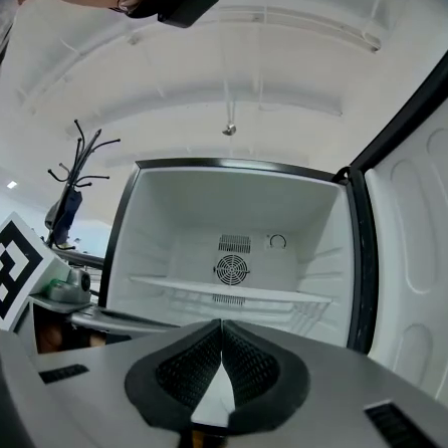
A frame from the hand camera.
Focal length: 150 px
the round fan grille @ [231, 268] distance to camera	42 centimeters
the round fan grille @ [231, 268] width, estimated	9 centimeters
